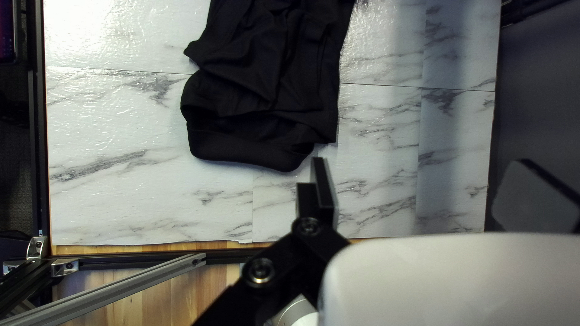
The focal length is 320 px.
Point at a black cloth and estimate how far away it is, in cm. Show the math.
Pixel: (260, 95)
Endpoints: (199, 70), (338, 88)
Span in the image = √((338 - 199)² + (88 - 70)²) = 140 px
Physical span ≈ 22.9 cm
Depth = focal length × physical span / span in the image = 320 × 22.9 / 140 = 52.3 cm
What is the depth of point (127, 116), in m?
0.49
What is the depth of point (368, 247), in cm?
7.5
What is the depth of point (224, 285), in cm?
54.5
